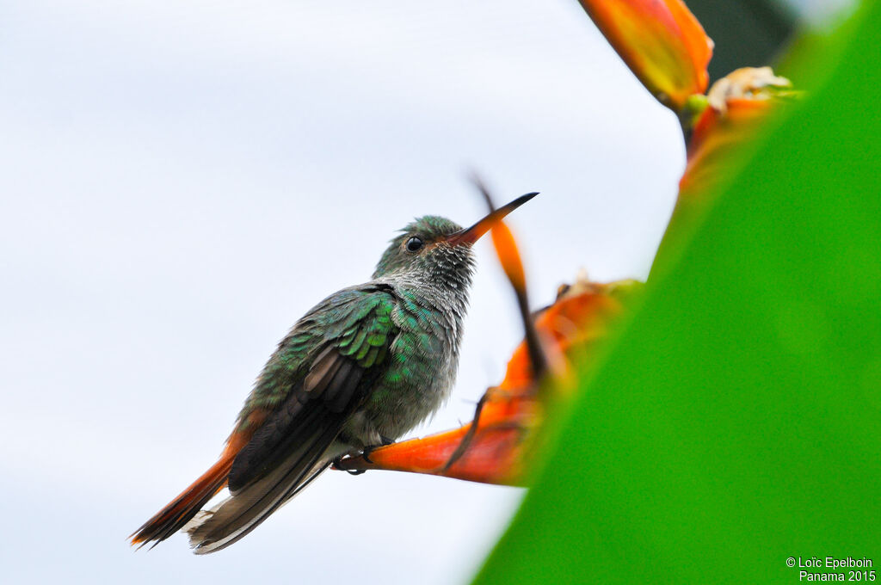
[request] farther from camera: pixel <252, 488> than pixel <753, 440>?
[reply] yep
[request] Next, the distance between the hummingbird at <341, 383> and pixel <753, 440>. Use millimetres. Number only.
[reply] 135
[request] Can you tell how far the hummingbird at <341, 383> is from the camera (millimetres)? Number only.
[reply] 222
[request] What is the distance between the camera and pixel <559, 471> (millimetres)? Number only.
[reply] 92
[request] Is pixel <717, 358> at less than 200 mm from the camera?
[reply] yep
